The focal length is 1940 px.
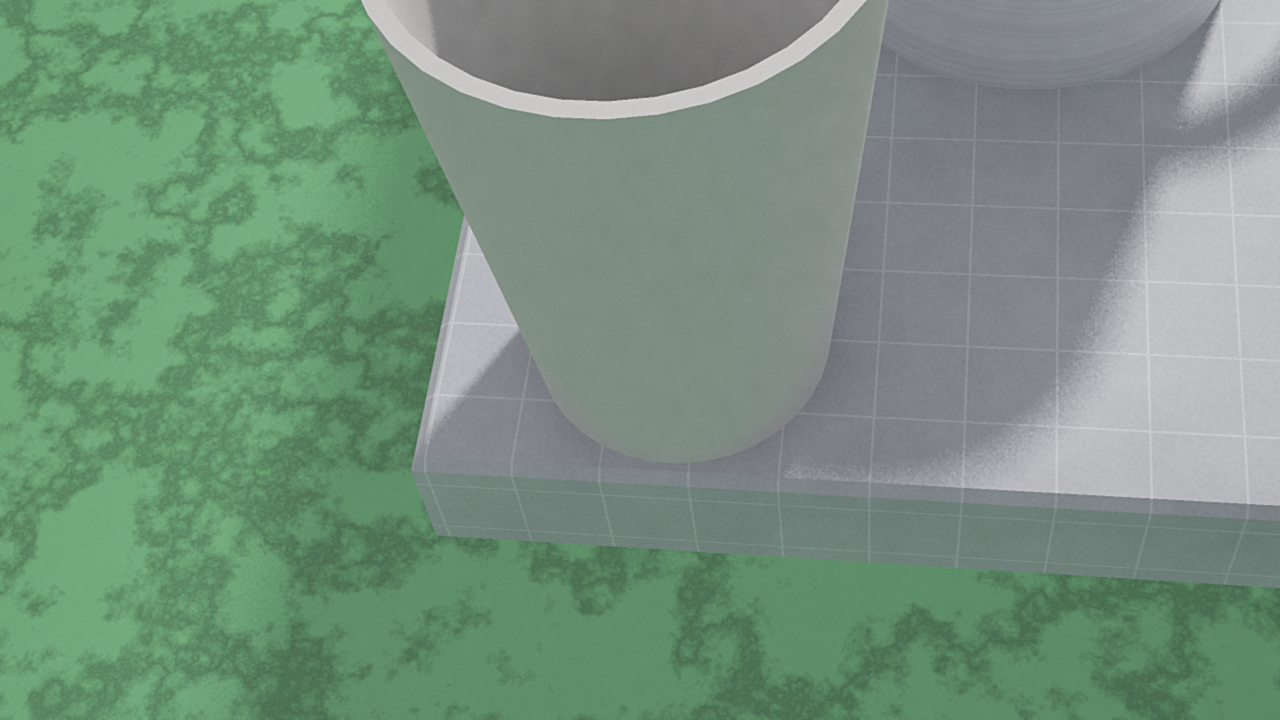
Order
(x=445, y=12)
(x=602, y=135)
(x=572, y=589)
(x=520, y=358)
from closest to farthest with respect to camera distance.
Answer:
(x=602, y=135), (x=445, y=12), (x=520, y=358), (x=572, y=589)

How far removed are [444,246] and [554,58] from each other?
1013 mm

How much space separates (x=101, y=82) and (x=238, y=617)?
1.563 feet

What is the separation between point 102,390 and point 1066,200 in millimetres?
1032

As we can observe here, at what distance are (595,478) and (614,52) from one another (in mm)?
78

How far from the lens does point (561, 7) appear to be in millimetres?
334

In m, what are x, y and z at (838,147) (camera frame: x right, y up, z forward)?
(0.030, 0.032, 0.289)

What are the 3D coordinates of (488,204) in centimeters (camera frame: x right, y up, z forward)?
(-2.3, 2.3, 29.1)

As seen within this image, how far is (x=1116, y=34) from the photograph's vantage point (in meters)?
0.384

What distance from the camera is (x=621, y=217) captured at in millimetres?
278

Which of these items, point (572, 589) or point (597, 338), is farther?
point (572, 589)

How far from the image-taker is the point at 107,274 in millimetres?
1362

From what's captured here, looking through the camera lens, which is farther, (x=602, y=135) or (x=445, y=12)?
(x=445, y=12)

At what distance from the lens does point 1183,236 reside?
1.223ft

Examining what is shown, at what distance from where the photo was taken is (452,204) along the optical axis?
4.483 ft

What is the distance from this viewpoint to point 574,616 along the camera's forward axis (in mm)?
1184

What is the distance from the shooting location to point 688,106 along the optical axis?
0.837ft

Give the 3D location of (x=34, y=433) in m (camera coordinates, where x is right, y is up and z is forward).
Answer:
(-0.405, -0.049, 1.296)

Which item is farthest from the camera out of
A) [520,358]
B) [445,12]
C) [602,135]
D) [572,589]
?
[572,589]

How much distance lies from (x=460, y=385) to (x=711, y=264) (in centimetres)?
9.2

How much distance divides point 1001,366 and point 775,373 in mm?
50

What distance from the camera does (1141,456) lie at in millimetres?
348
